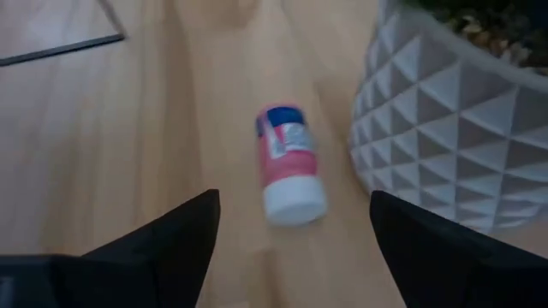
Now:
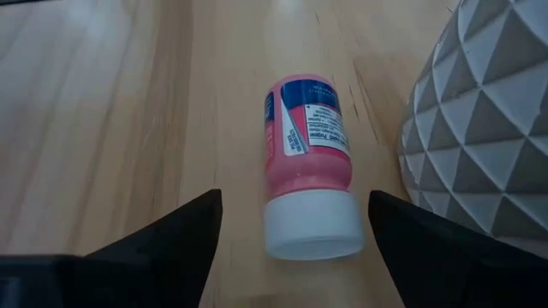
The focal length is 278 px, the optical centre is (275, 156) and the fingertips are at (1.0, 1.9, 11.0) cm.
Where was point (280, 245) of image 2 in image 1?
[275, 213]
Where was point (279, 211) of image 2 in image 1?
[273, 192]
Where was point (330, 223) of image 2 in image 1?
[305, 195]
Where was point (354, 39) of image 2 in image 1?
[314, 66]
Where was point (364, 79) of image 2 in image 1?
[323, 97]
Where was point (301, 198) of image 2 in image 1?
[285, 182]
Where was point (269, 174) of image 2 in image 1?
[264, 171]
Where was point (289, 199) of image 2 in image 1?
[278, 184]
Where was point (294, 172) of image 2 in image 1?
[279, 167]
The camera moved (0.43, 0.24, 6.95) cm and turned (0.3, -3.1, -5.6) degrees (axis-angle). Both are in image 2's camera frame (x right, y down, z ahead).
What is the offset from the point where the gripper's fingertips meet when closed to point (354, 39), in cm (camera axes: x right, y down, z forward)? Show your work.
Same point in image 1: (314, 66)
Lens distortion: small
Without the rotation = (314, 66) rotated by (-0.3, 3.1, 5.6) degrees = (338, 72)
Disparity in y = 72 - 39 = 33 px
Pixels from centre = 72 - 156 = -84 px
Depth = (focal length * move down - pixels from centre * move ahead) / disparity = (278 * 0.24 - (-84) * 6.95) / 33 = (66.72 - (-583.8)) / 33 = 650.52 / 33 = 19.7 cm
Right of the camera = (x - centre x) * depth / focal length = (354 - 275) * 19.7 / 278 = 5.6 cm
Down from the camera = (y - centre y) * depth / focal length = (39 - 156) * 19.7 / 278 = -8.3 cm
Offset = (right, down, depth) - fingertips = (5.6, -8.3, 19.7) - (1.0, 1.9, 11.0) = (4.6, -10.2, 8.7) cm
Is that point where the fingertips would close? no
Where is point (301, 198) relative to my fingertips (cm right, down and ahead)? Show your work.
Same point in image 1: (285, 182)
Lens distortion: small
Without the rotation = (285, 182) rotated by (-0.3, 3.1, 5.6) degrees = (297, 185)
Disparity in y = 185 - 198 = -13 px
Pixels from centre = 185 - 156 = 29 px
Depth = (focal length * move down - pixels from centre * move ahead) / disparity = (278 * 0.24 - 29 * 6.95) / (-13) = (66.72 - 201.55) / (-13) = -134.83 / (-13) = 10.4 cm
Right of the camera = (x - centre x) * depth / focal length = (301 - 275) * 10.4 / 278 = 1.0 cm
Down from the camera = (y - centre y) * depth / focal length = (198 - 156) * 10.4 / 278 = 1.6 cm
Offset = (right, down, depth) - fingertips = (1.0, 1.6, 10.4) - (1.0, 1.9, 11.0) = (0.0, -0.3, -0.6) cm
Is that point where the fingertips would close? yes
